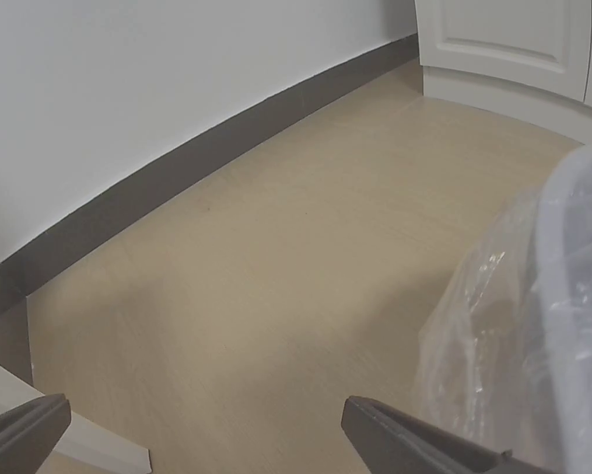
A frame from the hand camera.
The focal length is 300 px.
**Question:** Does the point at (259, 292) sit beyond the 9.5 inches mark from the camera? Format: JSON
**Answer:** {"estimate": true}

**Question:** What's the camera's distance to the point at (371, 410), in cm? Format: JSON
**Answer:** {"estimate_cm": 8.1}

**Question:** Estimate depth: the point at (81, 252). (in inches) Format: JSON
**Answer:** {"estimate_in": 19.3}

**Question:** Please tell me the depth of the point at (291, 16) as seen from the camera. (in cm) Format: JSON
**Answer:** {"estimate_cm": 63.7}

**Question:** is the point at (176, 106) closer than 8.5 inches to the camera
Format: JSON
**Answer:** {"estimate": false}

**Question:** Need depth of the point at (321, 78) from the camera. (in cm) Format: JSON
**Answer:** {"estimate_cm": 78.0}

